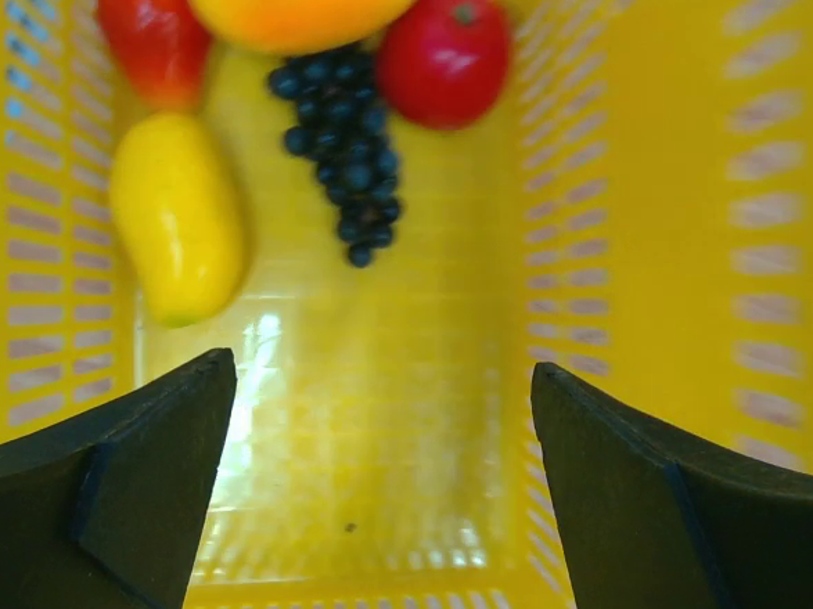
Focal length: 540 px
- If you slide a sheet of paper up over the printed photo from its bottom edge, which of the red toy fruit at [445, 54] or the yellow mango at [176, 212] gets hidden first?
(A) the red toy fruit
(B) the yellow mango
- B
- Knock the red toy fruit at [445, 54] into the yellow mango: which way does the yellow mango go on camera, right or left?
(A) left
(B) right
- A
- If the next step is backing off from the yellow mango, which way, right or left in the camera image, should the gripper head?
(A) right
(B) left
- A
